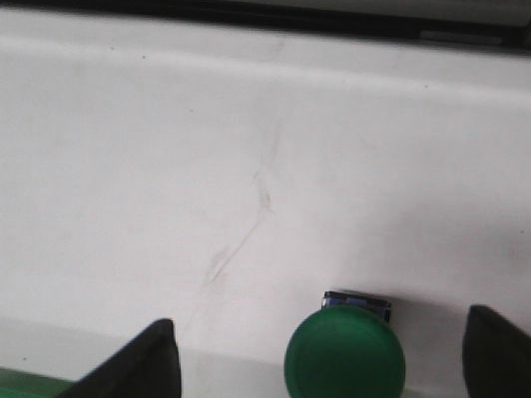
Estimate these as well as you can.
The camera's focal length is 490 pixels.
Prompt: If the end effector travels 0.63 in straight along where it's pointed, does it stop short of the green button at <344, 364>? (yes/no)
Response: Yes

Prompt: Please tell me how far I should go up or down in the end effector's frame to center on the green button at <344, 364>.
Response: 1.1 in down

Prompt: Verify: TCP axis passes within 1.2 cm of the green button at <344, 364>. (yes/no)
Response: No

